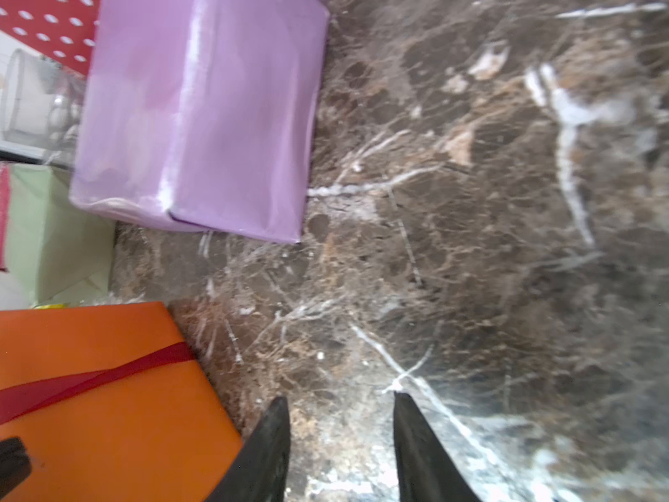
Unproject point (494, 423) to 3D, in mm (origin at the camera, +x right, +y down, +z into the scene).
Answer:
(65, 65, 113)

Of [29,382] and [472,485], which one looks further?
[29,382]

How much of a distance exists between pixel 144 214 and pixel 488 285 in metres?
0.16

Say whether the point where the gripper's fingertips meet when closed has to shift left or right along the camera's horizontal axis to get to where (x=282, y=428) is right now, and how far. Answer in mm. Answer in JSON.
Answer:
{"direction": "left", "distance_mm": 18}

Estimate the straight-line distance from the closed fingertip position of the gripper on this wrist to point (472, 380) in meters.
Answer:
0.06

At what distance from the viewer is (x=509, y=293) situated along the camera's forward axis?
11.3 centimetres

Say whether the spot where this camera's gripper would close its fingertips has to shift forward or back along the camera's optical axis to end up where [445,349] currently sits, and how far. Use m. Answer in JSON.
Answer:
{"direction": "forward", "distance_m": 0.029}

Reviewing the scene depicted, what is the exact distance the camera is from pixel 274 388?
0.18m

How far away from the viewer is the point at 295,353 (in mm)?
173

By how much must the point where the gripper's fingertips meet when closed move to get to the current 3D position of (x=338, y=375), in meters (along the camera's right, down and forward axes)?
(0.000, 0.014, 0.060)

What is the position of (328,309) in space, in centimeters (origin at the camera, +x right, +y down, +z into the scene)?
(-0.3, 3.1, 16.2)

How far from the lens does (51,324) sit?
189 millimetres

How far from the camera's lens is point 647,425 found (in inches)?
3.51

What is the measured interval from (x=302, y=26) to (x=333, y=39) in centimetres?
2.6

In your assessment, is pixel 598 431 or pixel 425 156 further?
pixel 425 156

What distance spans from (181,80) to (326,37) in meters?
0.10

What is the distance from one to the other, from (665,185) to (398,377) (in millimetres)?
120

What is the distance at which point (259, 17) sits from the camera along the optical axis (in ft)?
0.43

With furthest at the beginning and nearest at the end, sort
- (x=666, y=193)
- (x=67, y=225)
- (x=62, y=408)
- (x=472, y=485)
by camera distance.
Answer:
1. (x=67, y=225)
2. (x=62, y=408)
3. (x=472, y=485)
4. (x=666, y=193)

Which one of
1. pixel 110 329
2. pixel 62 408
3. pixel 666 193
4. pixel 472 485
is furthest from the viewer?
pixel 110 329

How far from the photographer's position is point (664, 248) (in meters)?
0.09

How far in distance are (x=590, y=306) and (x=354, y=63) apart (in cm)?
15.9

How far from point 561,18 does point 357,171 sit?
0.333ft

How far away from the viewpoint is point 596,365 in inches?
3.81

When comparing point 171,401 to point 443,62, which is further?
point 171,401

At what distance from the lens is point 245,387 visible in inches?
7.73

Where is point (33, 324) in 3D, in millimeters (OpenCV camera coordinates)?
(-191, 44, 183)
